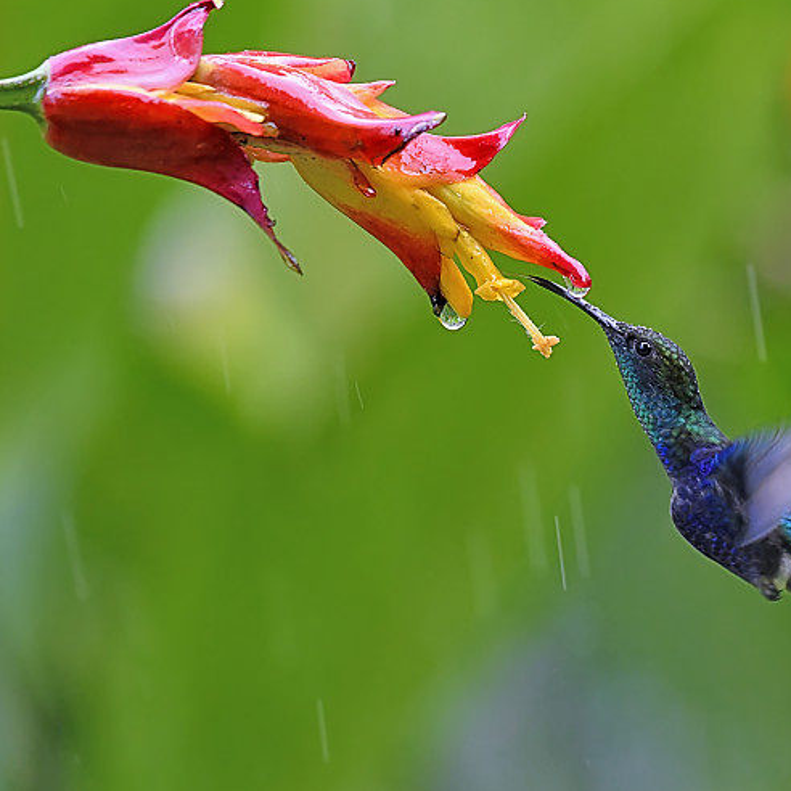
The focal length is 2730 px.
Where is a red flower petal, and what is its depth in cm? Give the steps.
Position in the image: (153, 145)
Endpoints: (44, 97), (298, 264)
Apparent span = √((298 - 44)² + (264 - 97)²) = 304 px
True span ≈ 5.5 cm
Distance from the camera = focal length · true span / apparent span = 2730 · 5.5 / 304 = 49.4 cm
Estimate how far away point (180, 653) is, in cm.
73.2
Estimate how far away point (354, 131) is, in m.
0.478
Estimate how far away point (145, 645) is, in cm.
73.2
